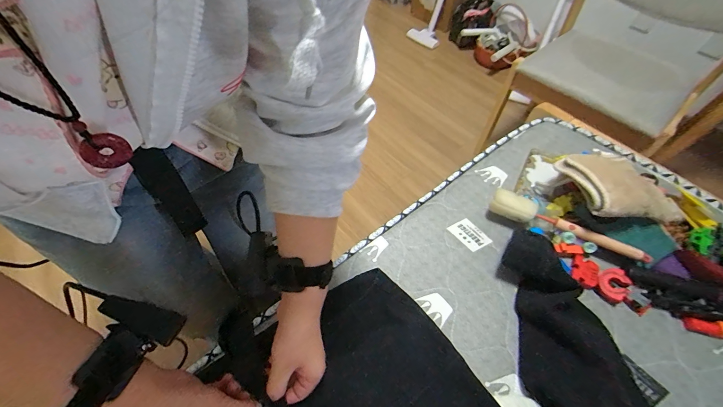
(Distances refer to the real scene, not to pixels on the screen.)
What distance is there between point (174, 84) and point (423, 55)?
1970mm

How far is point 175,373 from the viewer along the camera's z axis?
0.968 ft

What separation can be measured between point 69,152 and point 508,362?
560mm

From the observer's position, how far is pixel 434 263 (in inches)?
22.90

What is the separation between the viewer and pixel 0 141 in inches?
5.97

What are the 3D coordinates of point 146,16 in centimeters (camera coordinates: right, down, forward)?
(-9.1, -7.9, 13.6)

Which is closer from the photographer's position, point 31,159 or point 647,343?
point 31,159

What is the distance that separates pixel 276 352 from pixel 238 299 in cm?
20.2

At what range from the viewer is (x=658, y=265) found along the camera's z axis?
0.544 m

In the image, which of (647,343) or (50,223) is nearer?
(50,223)

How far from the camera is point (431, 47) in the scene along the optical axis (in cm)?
190.1

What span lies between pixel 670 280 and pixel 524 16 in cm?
155.2

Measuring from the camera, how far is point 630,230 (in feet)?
1.810

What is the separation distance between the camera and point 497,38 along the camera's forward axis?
1.721 meters

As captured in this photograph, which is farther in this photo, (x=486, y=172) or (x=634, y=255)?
(x=486, y=172)

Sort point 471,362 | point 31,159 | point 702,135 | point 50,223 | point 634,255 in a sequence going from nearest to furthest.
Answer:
point 31,159 → point 50,223 → point 471,362 → point 634,255 → point 702,135

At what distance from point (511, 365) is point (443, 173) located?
91.1 cm

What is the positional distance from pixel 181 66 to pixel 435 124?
1454 millimetres

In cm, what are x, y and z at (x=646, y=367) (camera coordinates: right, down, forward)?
(43.1, 24.8, 48.4)

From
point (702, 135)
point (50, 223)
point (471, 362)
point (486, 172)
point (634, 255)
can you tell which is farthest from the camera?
point (702, 135)

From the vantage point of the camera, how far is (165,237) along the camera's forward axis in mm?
479

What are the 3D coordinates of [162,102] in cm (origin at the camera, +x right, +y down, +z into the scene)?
(-11.1, -5.6, 17.8)

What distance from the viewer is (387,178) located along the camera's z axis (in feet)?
4.310
